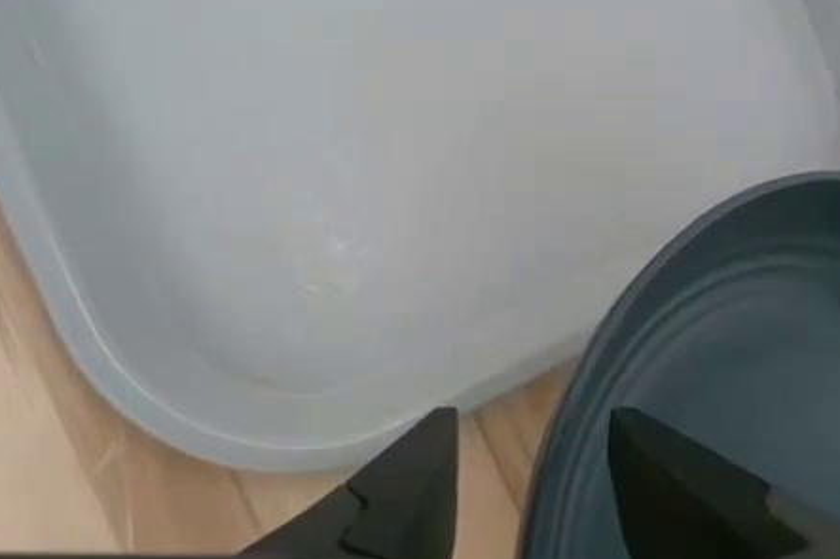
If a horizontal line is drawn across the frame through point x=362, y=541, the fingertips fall above it.
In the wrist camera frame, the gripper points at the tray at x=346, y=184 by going up.
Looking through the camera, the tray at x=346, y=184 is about 206 millimeters away.
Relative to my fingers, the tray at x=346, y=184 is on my left.
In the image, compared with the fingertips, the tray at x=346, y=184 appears higher.
